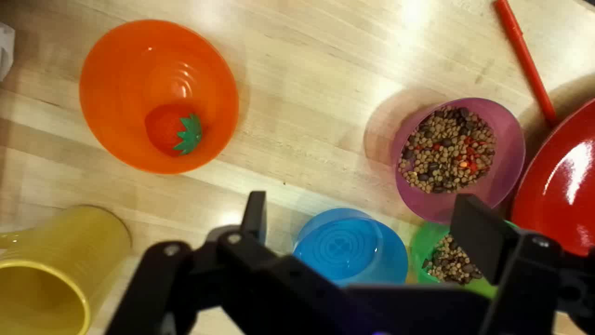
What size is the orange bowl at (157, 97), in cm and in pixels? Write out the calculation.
Real size ≈ 12.0 cm
Edge pixels: (125, 163), (192, 30)
Apparent size = √((192 − 125)² + (163 − 30)²) = 149 px
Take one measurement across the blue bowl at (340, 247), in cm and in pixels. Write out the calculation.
Real size ≈ 11.3 cm
Edge pixels: (306, 223), (404, 279)
Apparent size = √((404 − 306)² + (279 − 223)²) = 113 px
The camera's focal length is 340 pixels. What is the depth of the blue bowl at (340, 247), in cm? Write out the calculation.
Depth = focal length × real size / apparent size = 340 × 11.3 / 113 = 34.0 cm
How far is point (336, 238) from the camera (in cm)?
36.8
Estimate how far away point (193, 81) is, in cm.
30.4
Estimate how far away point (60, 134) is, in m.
0.314
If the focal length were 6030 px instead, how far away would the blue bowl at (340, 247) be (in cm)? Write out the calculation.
Depth = focal length × real size / apparent size = 6030 × 11.3 / 113 = 603.0 cm
